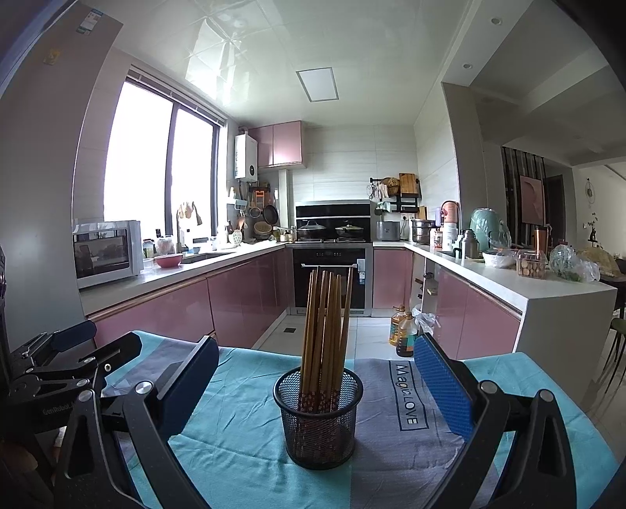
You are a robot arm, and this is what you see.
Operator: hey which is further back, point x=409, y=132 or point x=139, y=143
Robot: point x=409, y=132
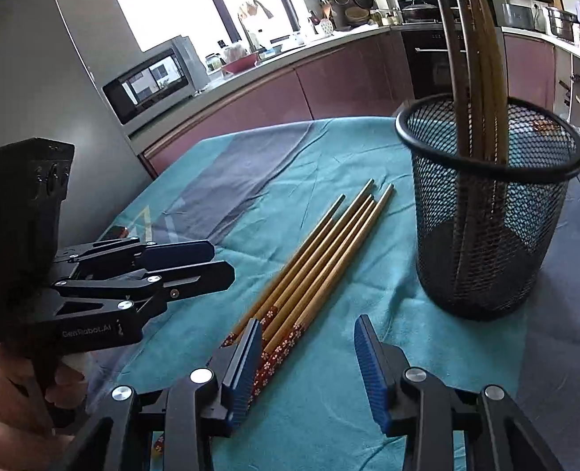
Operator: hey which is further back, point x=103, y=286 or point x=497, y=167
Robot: point x=103, y=286
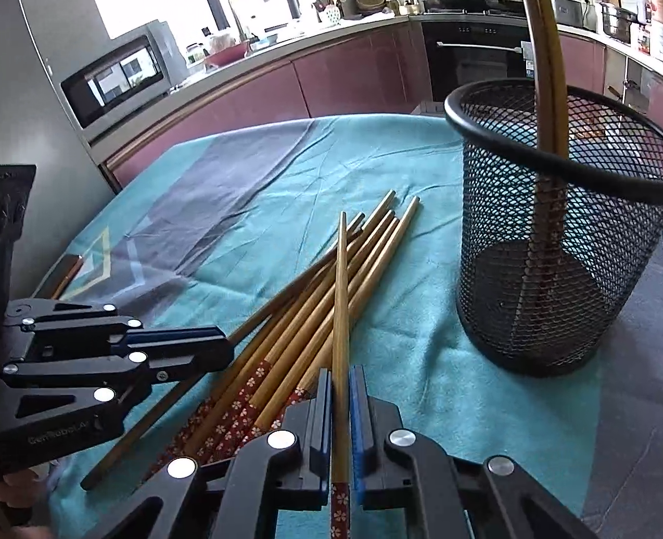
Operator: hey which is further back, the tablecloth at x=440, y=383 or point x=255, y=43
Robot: point x=255, y=43
